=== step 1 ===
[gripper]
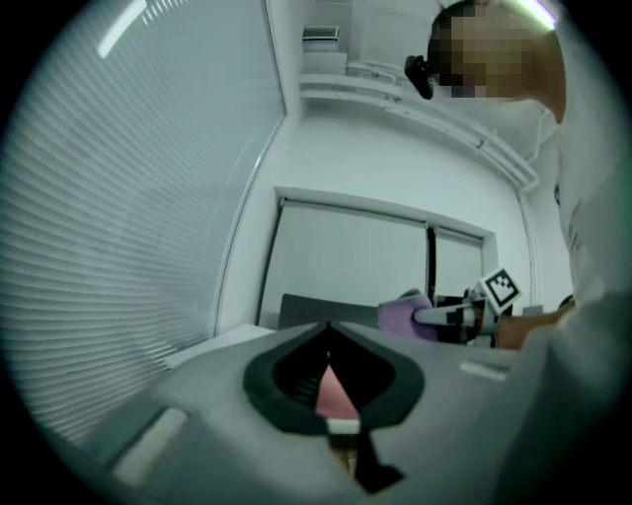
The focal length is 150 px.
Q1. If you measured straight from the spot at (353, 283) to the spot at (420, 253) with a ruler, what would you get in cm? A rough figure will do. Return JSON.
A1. {"answer_cm": 68}

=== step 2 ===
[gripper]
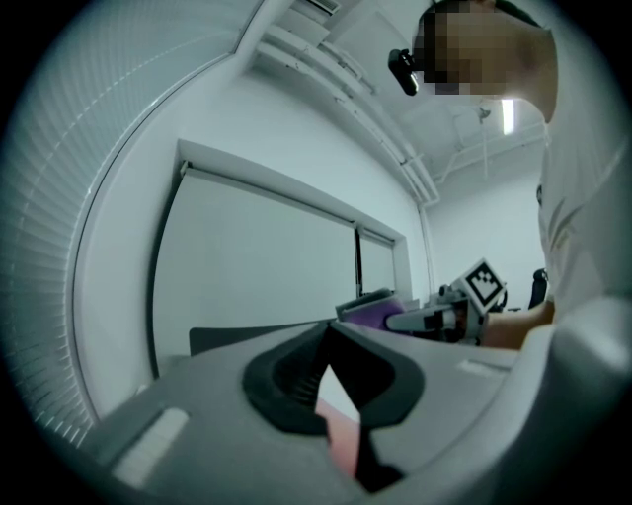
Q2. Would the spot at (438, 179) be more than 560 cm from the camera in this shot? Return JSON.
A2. {"answer": false}

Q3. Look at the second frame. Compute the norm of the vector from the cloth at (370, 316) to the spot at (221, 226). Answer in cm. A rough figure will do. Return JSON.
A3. {"answer_cm": 80}

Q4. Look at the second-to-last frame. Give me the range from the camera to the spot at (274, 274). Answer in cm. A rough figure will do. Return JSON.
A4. {"answer_cm": 114}

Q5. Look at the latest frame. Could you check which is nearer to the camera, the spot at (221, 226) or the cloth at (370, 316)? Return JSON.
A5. {"answer": "cloth at (370, 316)"}

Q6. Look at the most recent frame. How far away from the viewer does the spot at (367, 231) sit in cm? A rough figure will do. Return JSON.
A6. {"answer_cm": 156}

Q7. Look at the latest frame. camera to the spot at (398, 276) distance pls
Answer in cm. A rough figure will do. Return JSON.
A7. {"answer_cm": 180}

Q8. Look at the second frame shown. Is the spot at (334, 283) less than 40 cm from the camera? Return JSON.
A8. {"answer": false}

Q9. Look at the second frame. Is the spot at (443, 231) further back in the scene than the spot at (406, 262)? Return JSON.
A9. {"answer": true}

